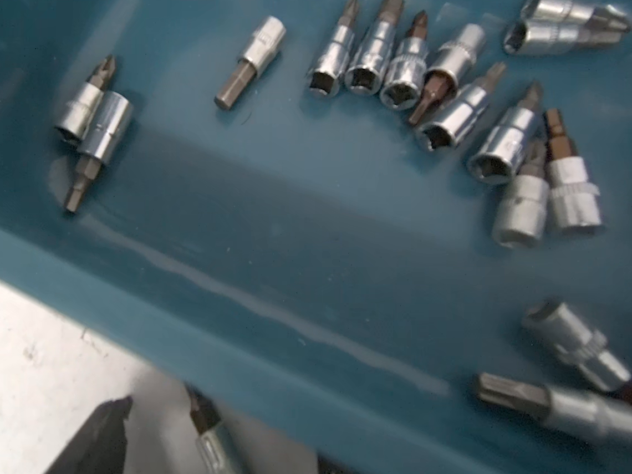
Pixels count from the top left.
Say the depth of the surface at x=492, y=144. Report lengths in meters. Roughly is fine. 0.13 m
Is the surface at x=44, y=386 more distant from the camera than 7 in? No
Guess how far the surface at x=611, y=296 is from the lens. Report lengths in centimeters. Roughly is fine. 13 cm
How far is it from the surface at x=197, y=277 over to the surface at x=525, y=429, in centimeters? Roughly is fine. 9 cm
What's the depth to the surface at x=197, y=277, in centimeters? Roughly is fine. 11 cm
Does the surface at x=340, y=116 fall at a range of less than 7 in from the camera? Yes
